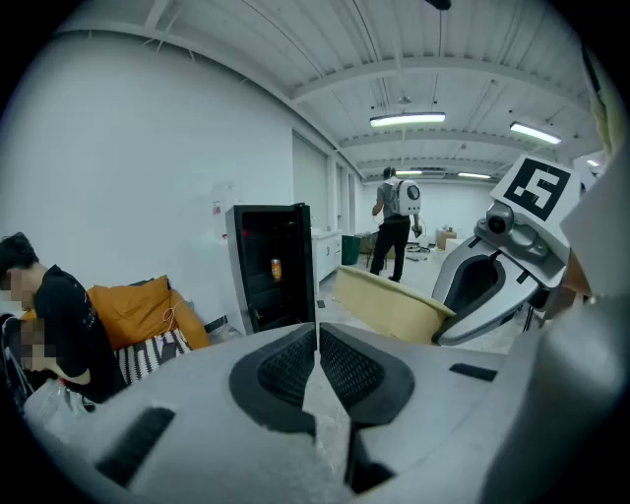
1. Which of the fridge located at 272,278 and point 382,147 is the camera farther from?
point 382,147
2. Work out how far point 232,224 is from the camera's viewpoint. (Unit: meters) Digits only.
0.664
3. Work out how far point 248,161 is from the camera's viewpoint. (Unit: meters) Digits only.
1.353
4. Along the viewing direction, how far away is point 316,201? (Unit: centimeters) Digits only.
293.6
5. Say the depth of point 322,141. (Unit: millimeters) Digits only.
2579
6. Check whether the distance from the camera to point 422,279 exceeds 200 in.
nope
